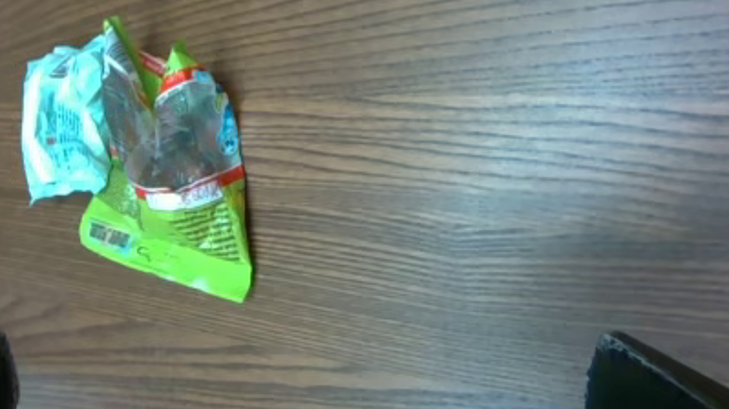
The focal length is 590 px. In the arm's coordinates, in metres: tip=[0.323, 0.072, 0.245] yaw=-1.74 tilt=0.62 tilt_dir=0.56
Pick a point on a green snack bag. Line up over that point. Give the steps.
Green snack bag: at (163, 223)
Going straight down, the gripper lands at: (501, 219)
Error right in the image ≈ -0.203 m
Error up in the image ≈ -0.009 m
Image right, in the arm's axes = (cos(yaw), sin(yaw)) = (cos(-1.74), sin(-1.74)) = (-0.168, -0.986)
Image up, in the arm's axes = (-sin(yaw), cos(yaw)) = (0.986, -0.168)
Move = error right × image right + error up × image up = -0.203 × (-0.168, -0.986) + (-0.009) × (0.986, -0.168) = (0.025, 0.202) m
New position = tip + move = (0.323, 0.072) + (0.025, 0.202) = (0.348, 0.274) m
Length of the move = √(0.025² + 0.202²) = 0.204 m
Lined up before moving (within 0.02 m)? 0.204 ≥ 0.02, so no
